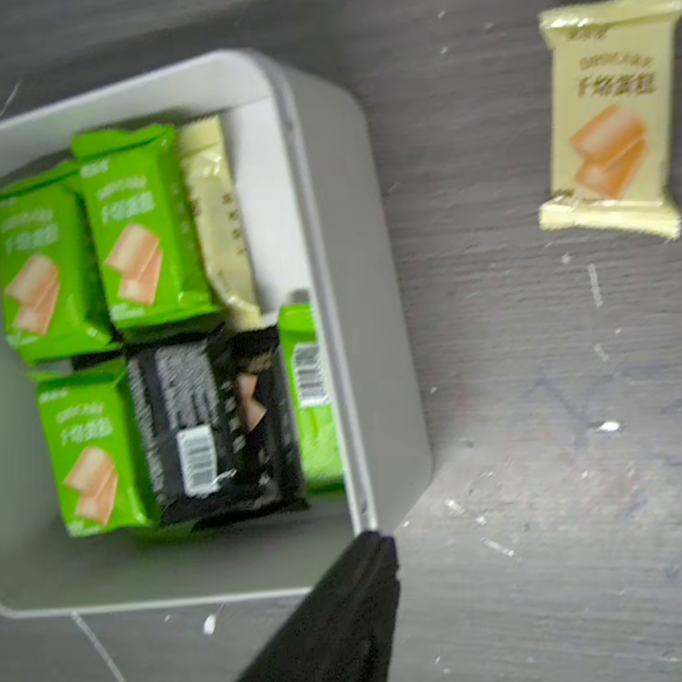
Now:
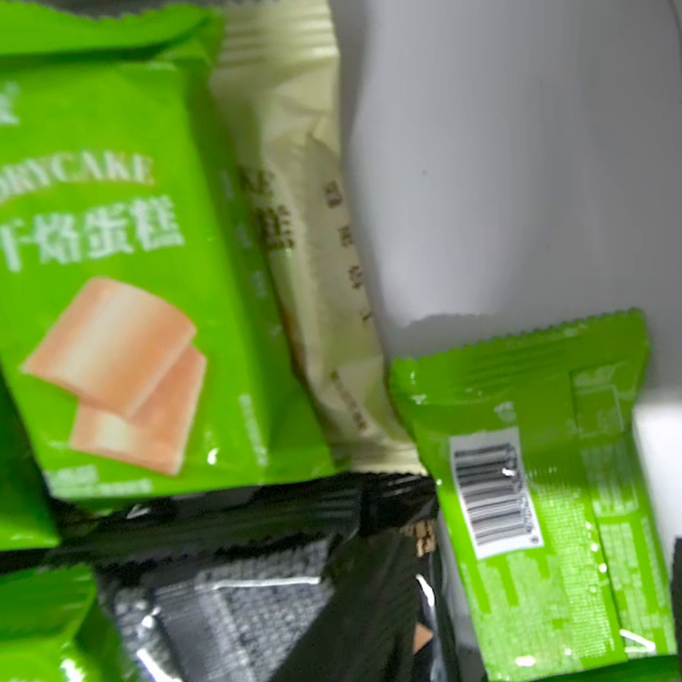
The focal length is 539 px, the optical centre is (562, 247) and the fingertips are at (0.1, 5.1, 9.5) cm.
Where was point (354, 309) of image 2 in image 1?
[229, 244]
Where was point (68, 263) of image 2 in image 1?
[120, 219]
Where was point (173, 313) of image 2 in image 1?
[152, 236]
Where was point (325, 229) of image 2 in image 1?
[219, 210]
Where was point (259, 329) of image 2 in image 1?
[182, 243]
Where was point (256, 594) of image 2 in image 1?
[177, 361]
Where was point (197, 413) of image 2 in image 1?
[158, 278]
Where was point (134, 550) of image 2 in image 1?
[138, 339]
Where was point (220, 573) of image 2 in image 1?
[165, 351]
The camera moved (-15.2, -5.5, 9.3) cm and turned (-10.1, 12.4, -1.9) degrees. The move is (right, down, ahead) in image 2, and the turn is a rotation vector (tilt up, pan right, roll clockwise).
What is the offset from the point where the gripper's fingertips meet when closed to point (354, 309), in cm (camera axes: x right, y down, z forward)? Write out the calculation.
Match in image 1: (229, 244)
Lens distortion: small
Corrected for the turn = (229, 244) rotated by (10.1, -12.4, 1.9) degrees = (32, 122)
Parallax in x = 32 - 354 = -322 px
Pixels from centre = 32 - 562 = -530 px
Depth = (focal length · move right - pixels from centre · move ahead) / parallax = (539 · (-15.2) - (-530) · 9.3) / (-322) = (-8192.8 - (-4929)) / (-322) = -3263.8 / (-322) = 10.1 cm
Right of the camera = (x - centre x) · depth / focal length = (354 - 562) · 10.1 / 539 = -3.9 cm
Down from the camera = (y - centre y) · depth / focal length = (309 - 247) · 10.1 / 539 = 1.2 cm
Offset = (right, down, depth) - fingertips = (-3.9, 1.2, 10.1) - (0.1, 5.1, 9.5) = (-4.0, -3.9, 0.6) cm
Is that point where the fingertips would close? no
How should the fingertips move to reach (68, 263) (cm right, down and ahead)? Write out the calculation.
Match in image 1: (120, 219)
Lens distortion: small
Corrected for the turn = (120, 219) rotated by (10.1, -12.4, 1.9) degrees = (-139, 80)
Parallax in x = -139 - 68 = -207 px
Pixels from centre = -139 - 562 = -701 px
Depth = (focal length · move right - pixels from centre · move ahead) / parallax = (539 · (-15.2) - (-701) · 9.3) / (-207) = (-8192.8 - (-6519.3)) / (-207) = -1673.5 / (-207) = 8.1 cm
Right of the camera = (x - centre x) · depth / focal length = (68 - 562) · 8.1 / 539 = -7.4 cm
Down from the camera = (y - centre y) · depth / focal length = (263 - 247) · 8.1 / 539 = 0.2 cm
Offset = (right, down, depth) - fingertips = (-7.4, 0.2, 8.1) - (0.1, 5.1, 9.5) = (-7.5, -4.9, -1.4) cm
Is that point where the fingertips would close? no
